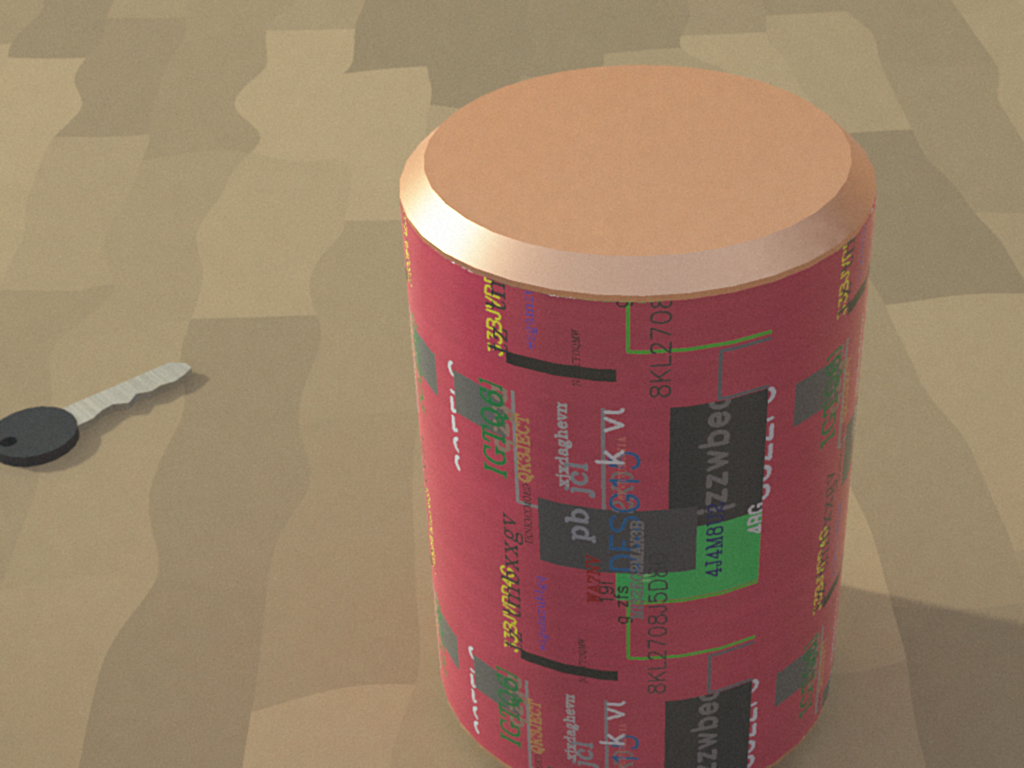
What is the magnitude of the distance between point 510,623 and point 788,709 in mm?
53

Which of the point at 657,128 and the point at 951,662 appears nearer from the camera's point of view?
the point at 657,128

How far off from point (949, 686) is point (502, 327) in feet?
0.421

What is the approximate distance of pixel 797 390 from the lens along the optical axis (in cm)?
24.9

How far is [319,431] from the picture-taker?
0.391 metres

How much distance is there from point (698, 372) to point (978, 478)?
15.0cm

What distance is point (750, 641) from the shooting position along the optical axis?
10.73 inches

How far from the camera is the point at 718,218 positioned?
0.789ft

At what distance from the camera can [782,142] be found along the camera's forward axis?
0.260m

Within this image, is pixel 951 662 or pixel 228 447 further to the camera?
pixel 228 447

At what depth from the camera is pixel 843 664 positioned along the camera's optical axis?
0.320m

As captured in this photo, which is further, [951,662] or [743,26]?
[743,26]

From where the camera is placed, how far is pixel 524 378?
9.63 inches

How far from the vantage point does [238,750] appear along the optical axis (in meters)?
0.308

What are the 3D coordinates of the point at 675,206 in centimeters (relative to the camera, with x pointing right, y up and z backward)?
(2.4, 2.6, -24.4)

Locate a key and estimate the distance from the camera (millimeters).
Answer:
(63, 426), 392 millimeters

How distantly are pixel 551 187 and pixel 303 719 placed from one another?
0.121 metres

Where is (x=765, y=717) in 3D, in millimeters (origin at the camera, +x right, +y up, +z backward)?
(43, -57, -285)
